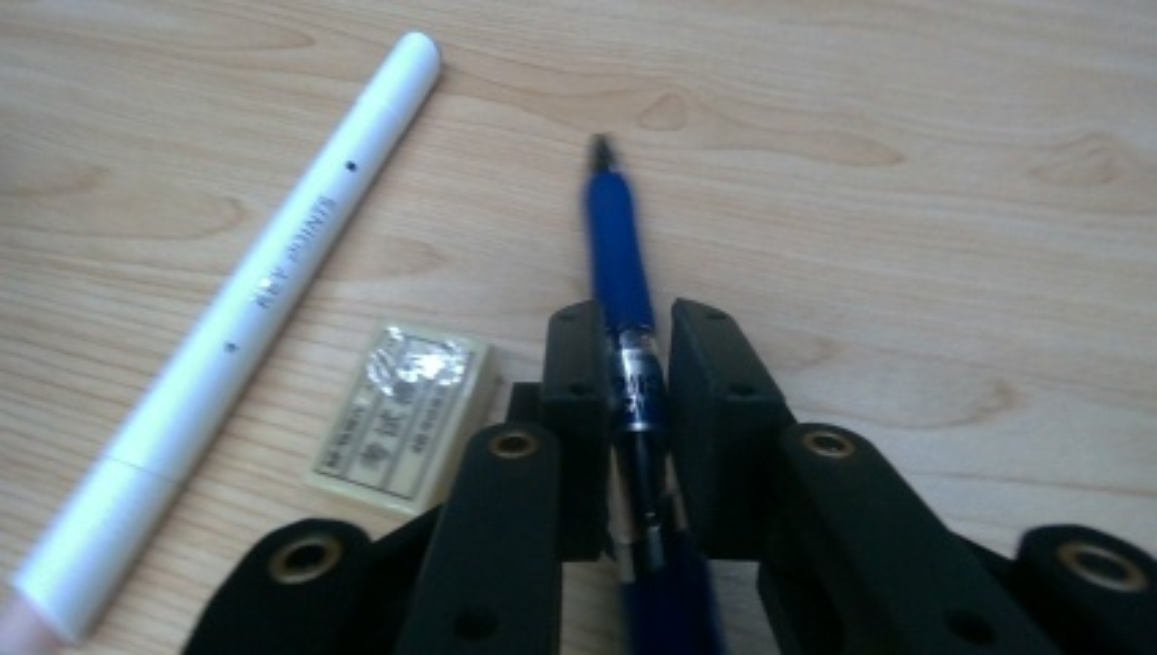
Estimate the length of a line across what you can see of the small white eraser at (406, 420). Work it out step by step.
Physical size ~ 3.0 cm
Edges: (369, 499), (448, 335)
Size in the image = sqrt((448 - 369)**2 + (499 - 335)**2) = 182 px
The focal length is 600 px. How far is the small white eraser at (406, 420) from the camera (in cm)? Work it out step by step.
Distance = focal length * physical size / size in the image = 600 * 3.0 / 182 = 9.9 cm
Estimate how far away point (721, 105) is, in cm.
15.2
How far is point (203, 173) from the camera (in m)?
0.145
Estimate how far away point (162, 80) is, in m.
0.163
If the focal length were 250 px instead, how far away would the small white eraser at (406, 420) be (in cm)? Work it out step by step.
Distance = focal length * physical size / size in the image = 250 * 3.0 / 182 = 4.1 cm
